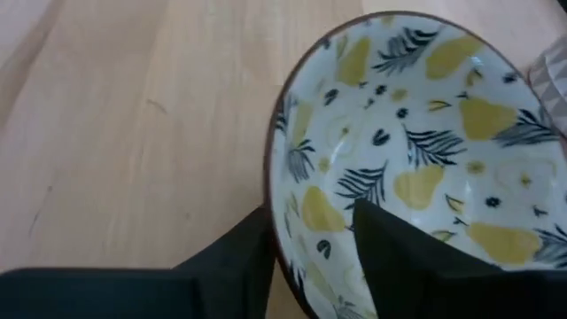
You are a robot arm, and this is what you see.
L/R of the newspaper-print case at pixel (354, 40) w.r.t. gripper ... no newspaper-print case in view
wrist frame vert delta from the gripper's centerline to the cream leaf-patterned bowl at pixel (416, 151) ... 0.012m up
